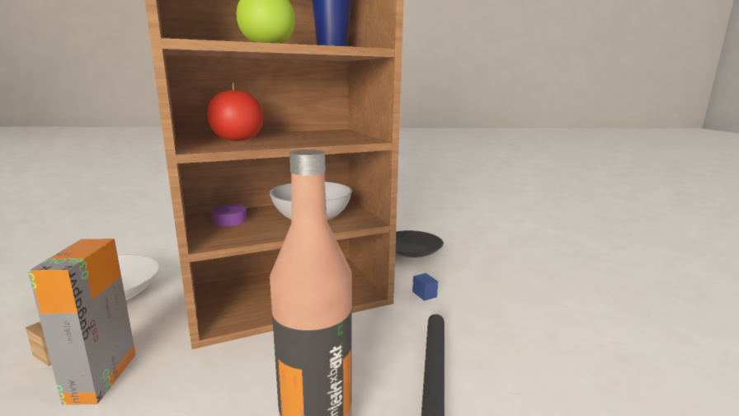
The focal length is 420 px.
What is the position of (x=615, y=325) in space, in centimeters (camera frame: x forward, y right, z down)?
(64.6, 38.3, 18.3)

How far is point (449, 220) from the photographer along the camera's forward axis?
1117 mm

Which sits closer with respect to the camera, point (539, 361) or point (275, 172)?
point (539, 361)

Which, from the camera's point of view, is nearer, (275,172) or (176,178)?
(176,178)

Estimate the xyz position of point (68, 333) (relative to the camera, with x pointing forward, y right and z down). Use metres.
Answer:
(0.449, -0.326, 0.135)

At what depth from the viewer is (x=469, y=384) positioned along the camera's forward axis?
518 millimetres

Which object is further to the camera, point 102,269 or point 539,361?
point 539,361

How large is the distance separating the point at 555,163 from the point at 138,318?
1.786m

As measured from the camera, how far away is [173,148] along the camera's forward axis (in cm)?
49.7

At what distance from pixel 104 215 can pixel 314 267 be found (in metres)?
1.015

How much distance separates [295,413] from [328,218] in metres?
0.309

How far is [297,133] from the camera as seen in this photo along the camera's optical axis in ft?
2.320

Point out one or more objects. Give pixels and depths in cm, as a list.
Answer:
- block [425,286]: 70.3 cm
- bowl [416,243]: 94.6 cm
- bottle [312,303]: 35.8 cm

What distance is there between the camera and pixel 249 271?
768 mm

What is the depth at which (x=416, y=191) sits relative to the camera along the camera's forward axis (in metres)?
1.409

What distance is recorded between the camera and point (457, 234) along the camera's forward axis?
101.6cm

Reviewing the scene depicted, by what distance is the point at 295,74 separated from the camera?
705 millimetres

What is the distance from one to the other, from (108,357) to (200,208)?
272 millimetres
